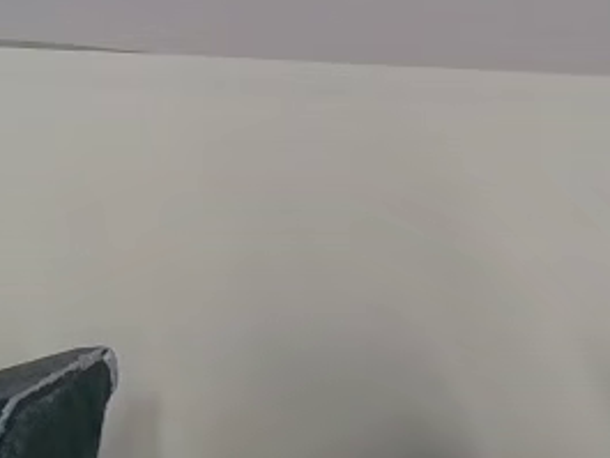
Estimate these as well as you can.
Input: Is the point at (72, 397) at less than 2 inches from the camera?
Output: no
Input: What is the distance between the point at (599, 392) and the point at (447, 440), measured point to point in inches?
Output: about 1.1 inches
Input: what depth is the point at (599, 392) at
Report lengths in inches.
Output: about 5.1 inches
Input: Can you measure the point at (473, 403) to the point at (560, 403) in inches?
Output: about 0.5 inches
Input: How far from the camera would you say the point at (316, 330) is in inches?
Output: about 5.1 inches
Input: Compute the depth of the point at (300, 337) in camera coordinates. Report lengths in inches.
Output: about 5.0 inches
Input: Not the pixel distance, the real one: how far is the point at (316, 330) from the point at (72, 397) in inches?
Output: about 2.0 inches
